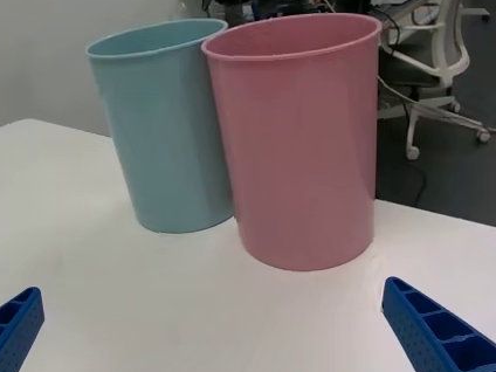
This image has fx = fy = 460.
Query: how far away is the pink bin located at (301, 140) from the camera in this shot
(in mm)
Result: From the lens, the pink bin located at (301, 140) is about 391 millimetres away.
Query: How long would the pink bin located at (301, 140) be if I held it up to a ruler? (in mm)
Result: From one end to the other, the pink bin located at (301, 140) is roughly 267 millimetres.
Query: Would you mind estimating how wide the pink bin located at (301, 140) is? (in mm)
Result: The pink bin located at (301, 140) has a width of 143 millimetres.
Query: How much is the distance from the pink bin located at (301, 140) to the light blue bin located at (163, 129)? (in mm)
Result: In the real scene, the pink bin located at (301, 140) and the light blue bin located at (163, 129) are separated by 160 millimetres, point to point.
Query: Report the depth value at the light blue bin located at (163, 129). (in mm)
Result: The light blue bin located at (163, 129) lies at roughly 487 millimetres from the camera.
